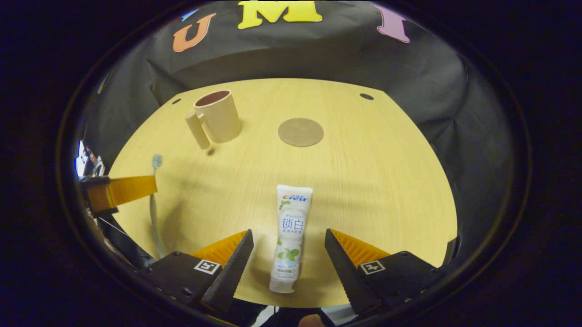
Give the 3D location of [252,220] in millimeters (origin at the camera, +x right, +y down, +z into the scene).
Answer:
(-51, 78, 176)

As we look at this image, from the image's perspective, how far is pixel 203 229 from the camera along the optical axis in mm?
162

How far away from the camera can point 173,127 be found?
32.2 centimetres

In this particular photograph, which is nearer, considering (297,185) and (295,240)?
(295,240)

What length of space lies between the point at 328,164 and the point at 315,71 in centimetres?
51.5

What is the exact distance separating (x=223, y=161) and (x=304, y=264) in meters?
0.22

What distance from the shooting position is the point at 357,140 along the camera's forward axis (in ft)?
0.88

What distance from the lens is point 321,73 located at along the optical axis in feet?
1.58

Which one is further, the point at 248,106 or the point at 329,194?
the point at 248,106

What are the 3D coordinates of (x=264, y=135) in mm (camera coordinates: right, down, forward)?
(-53, -72, 276)

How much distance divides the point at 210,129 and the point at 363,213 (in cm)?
29.7

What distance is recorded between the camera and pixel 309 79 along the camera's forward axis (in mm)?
500

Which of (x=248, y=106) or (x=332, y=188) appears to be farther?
(x=248, y=106)

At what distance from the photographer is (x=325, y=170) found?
0.22 metres

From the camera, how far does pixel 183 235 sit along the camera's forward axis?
0.15 metres

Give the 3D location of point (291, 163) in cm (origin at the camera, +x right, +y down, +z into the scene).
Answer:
(0.0, -0.7, 23.2)

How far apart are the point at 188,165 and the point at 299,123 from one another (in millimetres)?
250

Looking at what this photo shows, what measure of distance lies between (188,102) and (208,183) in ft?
1.61

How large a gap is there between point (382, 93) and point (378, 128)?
36.0 centimetres

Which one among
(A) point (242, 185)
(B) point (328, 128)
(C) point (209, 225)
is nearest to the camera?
(C) point (209, 225)

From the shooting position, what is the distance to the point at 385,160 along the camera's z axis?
23.6 centimetres

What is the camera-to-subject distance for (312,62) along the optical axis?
437 mm

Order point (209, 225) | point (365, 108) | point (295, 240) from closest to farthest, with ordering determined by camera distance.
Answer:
point (295, 240)
point (209, 225)
point (365, 108)
